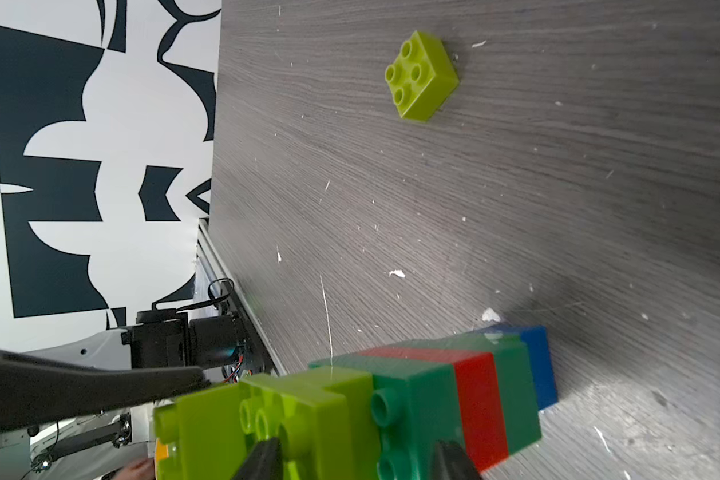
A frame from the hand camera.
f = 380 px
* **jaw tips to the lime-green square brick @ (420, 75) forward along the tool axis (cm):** 15.9
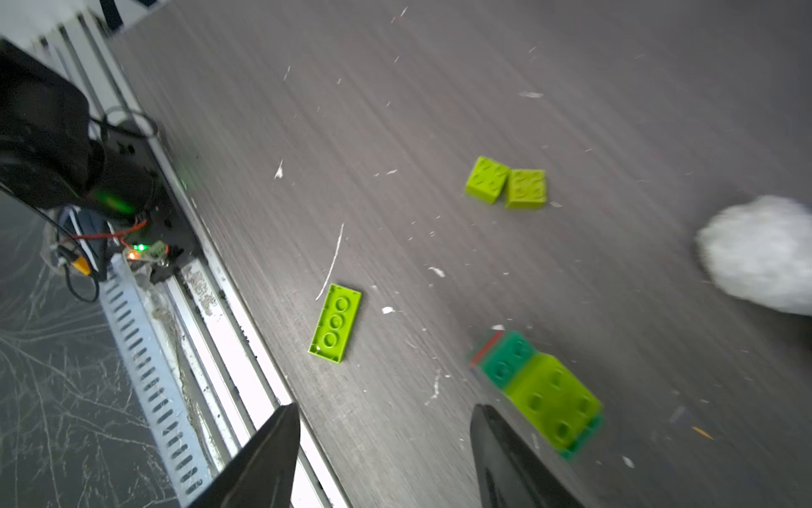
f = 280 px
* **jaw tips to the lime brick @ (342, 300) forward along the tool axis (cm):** 16.8
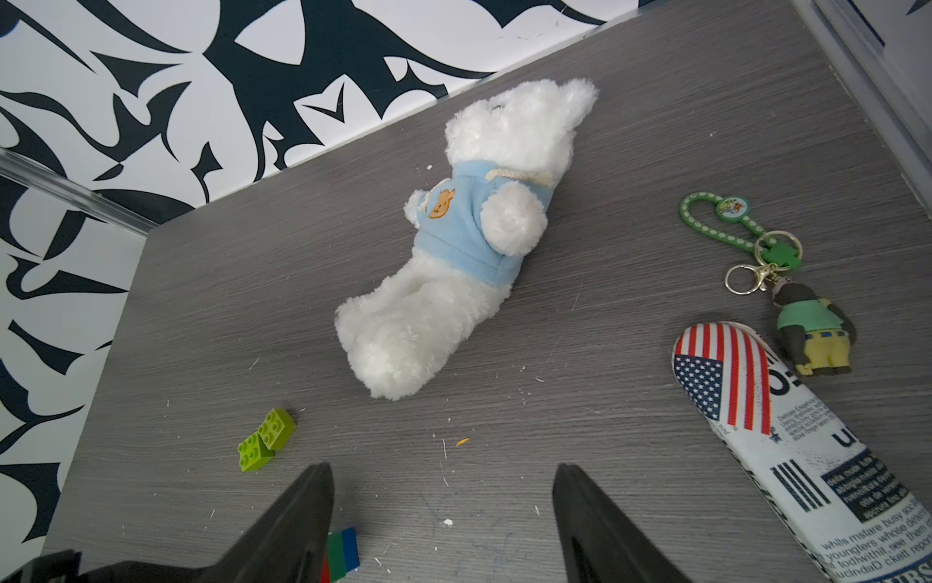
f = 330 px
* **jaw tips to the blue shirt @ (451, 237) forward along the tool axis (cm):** 21.2
